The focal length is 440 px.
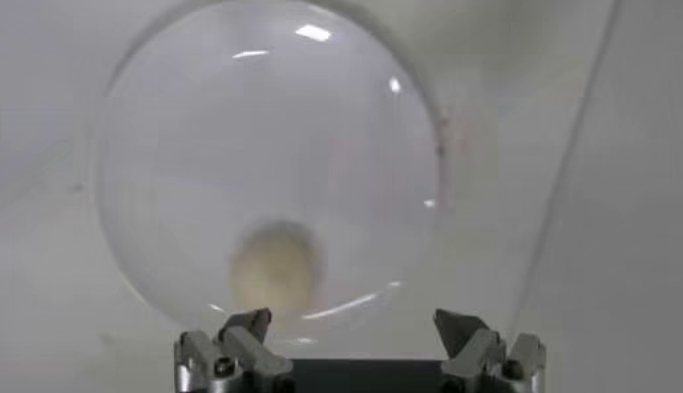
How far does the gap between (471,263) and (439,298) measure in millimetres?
51

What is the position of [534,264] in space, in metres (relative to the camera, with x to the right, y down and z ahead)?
(0.215, 0.076, 0.484)

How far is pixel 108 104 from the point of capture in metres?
0.363

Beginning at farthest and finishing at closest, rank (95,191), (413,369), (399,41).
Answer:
(399,41), (95,191), (413,369)

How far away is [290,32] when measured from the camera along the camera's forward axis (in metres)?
0.384

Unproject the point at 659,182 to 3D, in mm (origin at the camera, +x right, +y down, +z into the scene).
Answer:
(266, -11, 366)

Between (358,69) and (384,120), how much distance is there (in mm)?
52

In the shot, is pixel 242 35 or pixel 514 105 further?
pixel 514 105

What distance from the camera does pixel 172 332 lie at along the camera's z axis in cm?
40.5

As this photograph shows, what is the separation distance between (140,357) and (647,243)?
0.461 m

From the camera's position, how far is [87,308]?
386 millimetres

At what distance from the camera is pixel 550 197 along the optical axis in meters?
0.482

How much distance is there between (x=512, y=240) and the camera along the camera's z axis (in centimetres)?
47.8

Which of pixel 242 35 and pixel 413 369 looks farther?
pixel 242 35

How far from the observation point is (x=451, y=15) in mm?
437

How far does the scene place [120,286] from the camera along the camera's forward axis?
391 millimetres

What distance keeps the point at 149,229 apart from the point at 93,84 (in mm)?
133

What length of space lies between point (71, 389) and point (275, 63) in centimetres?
35.6

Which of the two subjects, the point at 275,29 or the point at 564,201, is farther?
the point at 564,201

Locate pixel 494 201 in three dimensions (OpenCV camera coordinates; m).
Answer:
(0.164, 0.005, 0.468)

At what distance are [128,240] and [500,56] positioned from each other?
0.405 m

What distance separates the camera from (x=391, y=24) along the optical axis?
0.425 metres

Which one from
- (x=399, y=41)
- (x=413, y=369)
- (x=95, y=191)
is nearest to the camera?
(x=413, y=369)
